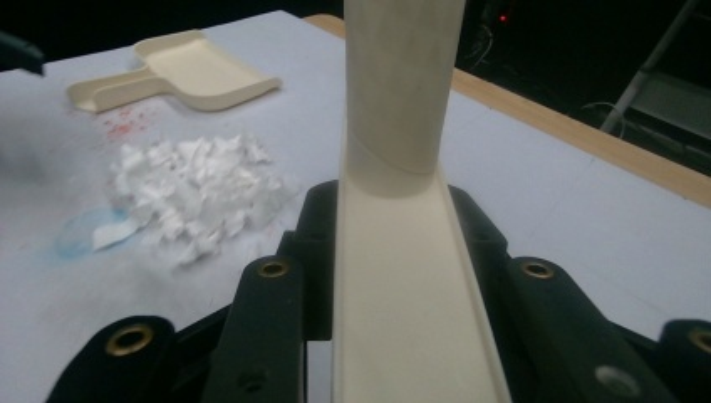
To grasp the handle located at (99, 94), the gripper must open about 3.1 centimeters.
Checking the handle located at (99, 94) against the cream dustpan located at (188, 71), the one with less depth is the handle.
